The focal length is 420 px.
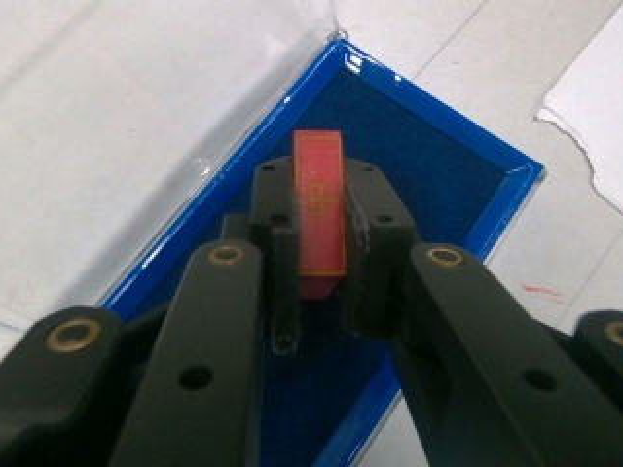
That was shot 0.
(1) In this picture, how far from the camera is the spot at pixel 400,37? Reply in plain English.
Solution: Its depth is about 16.9 cm.
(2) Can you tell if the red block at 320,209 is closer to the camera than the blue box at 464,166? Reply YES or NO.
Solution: YES.
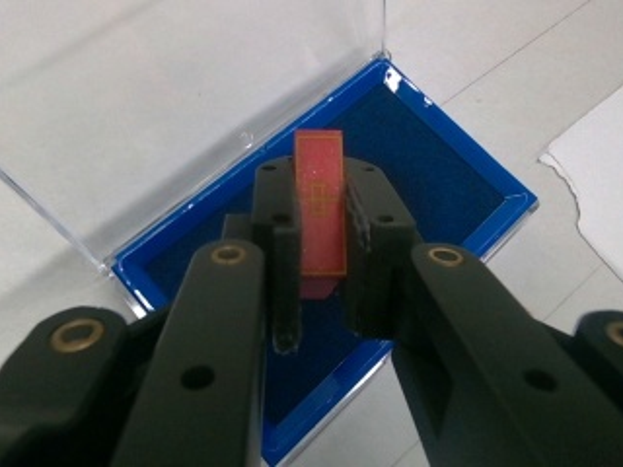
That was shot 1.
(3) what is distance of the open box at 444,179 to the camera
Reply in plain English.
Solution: 16.1 cm or so.
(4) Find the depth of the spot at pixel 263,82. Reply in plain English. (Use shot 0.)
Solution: That's 16.0 cm.
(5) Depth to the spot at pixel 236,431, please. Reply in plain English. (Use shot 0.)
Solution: Depth: 4.6 cm.
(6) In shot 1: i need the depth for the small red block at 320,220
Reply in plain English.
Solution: Roughly 10.3 cm from the viewpoint.
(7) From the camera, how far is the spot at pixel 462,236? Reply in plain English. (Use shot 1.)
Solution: Close to 15.5 cm.
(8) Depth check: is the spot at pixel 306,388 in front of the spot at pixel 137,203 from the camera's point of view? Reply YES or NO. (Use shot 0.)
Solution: YES.
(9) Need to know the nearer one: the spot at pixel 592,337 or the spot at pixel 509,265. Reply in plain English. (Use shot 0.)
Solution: That's the spot at pixel 592,337.
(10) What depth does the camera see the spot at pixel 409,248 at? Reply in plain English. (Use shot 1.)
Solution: About 8.6 cm.
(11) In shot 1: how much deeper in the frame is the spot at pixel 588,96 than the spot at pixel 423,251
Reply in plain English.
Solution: 11.7 cm behind.
